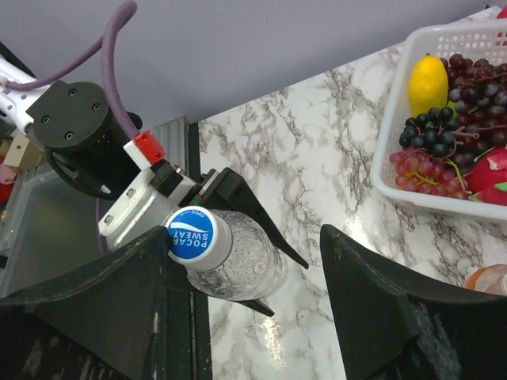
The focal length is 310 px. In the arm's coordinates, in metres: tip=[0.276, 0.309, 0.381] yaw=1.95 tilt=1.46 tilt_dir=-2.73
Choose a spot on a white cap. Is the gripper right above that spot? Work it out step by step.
White cap: at (201, 235)
Going straight down, the gripper lands at: (331, 340)
Error right in the image ≈ -0.018 m
Error up in the image ≈ -0.002 m
Image right, in the arm's axes = (cos(yaw), sin(yaw)) = (cos(1.95), sin(1.95)) = (-0.370, 0.929)
Image up, in the arm's axes = (-sin(yaw), cos(yaw)) = (-0.929, -0.370)
Move = error right × image right + error up × image up = -0.018 × (-0.370, 0.929) + (-0.002) × (-0.929, -0.370) = (0.009, -0.016) m
Target = tip + move = (0.276, 0.309) + (0.009, -0.016) = (0.285, 0.293) m
Distance to move = √(0.009² + (-0.016)²) = 0.018 m
Lined up (within 0.02 m)? 0.018 < 0.02, so yes
